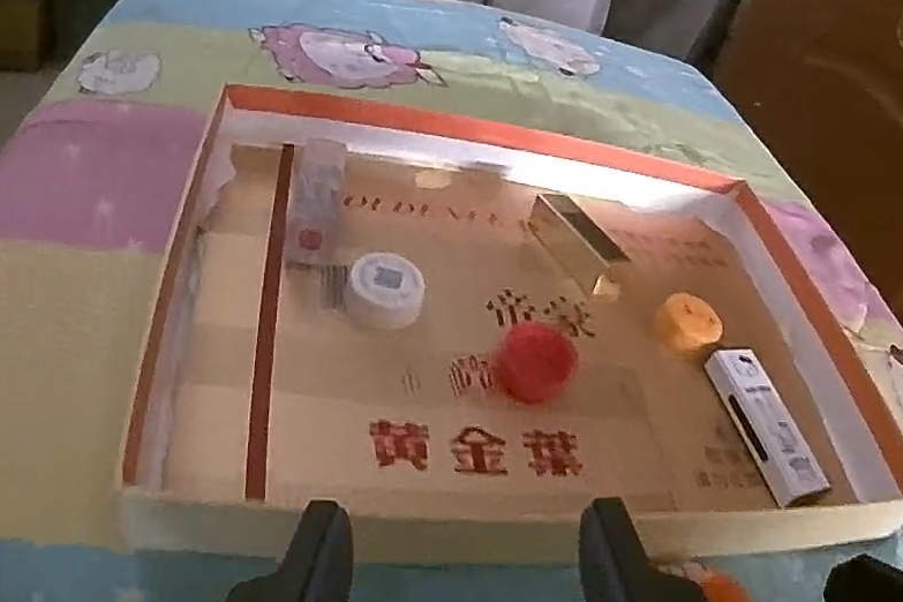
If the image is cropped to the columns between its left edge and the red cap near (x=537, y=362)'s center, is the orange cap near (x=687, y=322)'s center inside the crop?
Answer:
no
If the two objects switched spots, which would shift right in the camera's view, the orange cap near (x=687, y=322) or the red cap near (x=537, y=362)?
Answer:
the red cap
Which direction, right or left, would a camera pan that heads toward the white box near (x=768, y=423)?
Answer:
right
